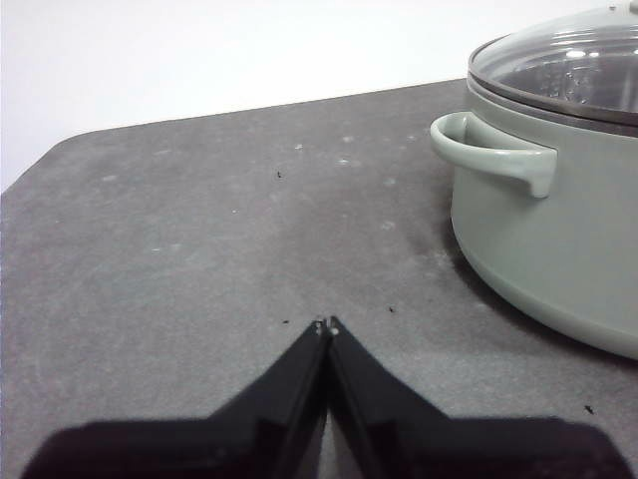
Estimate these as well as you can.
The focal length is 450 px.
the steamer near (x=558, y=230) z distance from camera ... 219 mm.
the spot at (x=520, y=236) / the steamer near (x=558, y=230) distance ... 22 mm.
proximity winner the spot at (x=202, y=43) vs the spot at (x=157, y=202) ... The spot at (x=157, y=202).
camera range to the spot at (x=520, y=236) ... 238 mm.
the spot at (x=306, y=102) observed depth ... 741 mm.
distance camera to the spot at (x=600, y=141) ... 190 mm.
